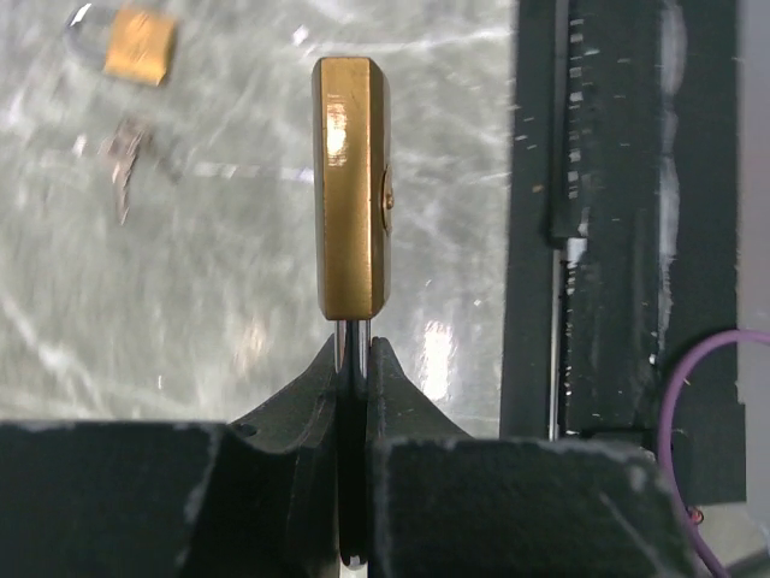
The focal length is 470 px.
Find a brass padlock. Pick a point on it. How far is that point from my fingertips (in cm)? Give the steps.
Where the fingertips would meet: pixel (364, 348), depth ≈ 14.9 cm
Brass padlock: pixel (351, 99), depth ≈ 8.0 cm
Ahead = object depth - fingertip depth = 8.0 - 14.9 = -6.9 cm
Right of the fingertips ≈ 0.1 cm
Down from the fingertips ≈ -5.0 cm
Distance = √(ahead² + right² + down²) = √((-6.9)² + 0.1² + (-5.0)²) = 8.5 cm
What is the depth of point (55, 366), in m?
0.263
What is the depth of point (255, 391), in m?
0.276
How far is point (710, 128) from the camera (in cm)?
30.8
